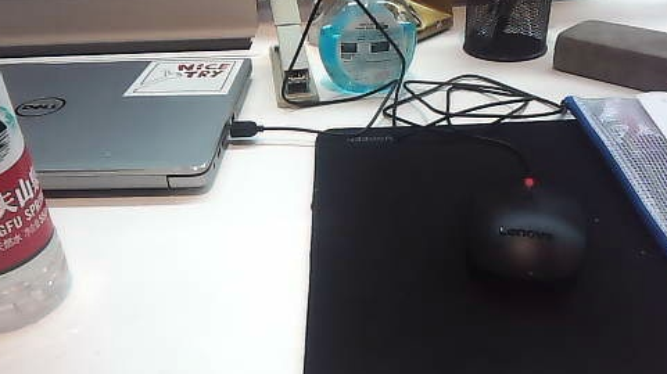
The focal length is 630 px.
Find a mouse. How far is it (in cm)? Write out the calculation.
Pixel: (527, 230)
Opposite edges: (466, 230), (585, 230)
Size in the image = 585 - 466 = 119 px
Physical size ≈ 6.0 cm
Distance from the camera = focal length · physical size / size in the image = 630 · 6.0 / 119 = 31.8 cm
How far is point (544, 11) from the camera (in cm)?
61.9
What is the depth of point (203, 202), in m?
0.428
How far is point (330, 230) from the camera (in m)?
0.386
